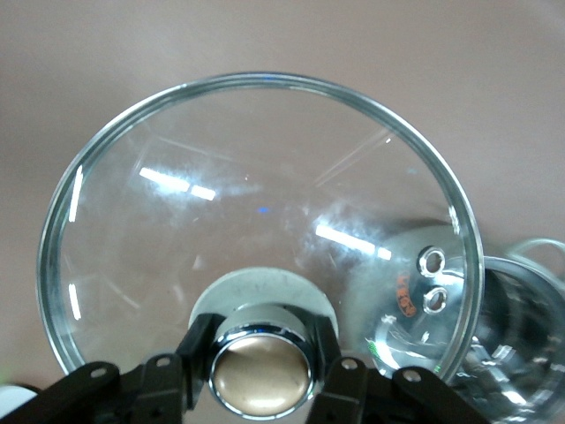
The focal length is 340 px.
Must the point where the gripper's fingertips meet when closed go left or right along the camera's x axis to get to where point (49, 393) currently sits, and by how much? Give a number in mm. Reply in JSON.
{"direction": "left", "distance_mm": 56}

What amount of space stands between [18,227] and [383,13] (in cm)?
60.7

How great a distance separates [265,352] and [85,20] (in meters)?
0.521

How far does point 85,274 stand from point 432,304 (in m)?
0.241

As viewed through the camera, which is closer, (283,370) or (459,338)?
(283,370)

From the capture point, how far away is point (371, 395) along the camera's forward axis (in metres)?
0.106

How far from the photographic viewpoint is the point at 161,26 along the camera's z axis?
447mm

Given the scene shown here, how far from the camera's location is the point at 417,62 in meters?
0.428

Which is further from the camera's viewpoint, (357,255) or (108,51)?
(108,51)

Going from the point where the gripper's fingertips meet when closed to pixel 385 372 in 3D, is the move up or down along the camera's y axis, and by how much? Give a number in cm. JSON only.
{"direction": "down", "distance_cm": 5.2}

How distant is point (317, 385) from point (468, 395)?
1.195 ft

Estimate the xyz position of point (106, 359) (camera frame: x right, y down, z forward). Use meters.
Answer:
(-0.108, 0.086, 0.204)

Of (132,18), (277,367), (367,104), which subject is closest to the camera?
(277,367)

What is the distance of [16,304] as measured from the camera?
0.550 metres

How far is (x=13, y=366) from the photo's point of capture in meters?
0.573

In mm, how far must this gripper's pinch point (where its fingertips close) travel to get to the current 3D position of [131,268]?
106

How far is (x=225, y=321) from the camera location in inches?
5.47

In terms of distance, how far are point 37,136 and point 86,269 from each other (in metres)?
0.411

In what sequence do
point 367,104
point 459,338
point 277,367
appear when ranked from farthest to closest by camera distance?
point 459,338 > point 367,104 > point 277,367

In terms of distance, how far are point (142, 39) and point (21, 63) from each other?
180 millimetres

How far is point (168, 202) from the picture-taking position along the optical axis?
0.711ft

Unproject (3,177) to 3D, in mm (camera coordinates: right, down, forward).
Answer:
(-422, -58, 509)

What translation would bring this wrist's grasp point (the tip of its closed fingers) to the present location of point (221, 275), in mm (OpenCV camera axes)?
(-38, -18, 93)

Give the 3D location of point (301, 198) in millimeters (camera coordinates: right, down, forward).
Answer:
(18, -20, 390)

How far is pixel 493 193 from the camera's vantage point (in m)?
0.454

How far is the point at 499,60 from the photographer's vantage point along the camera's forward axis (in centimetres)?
42.0
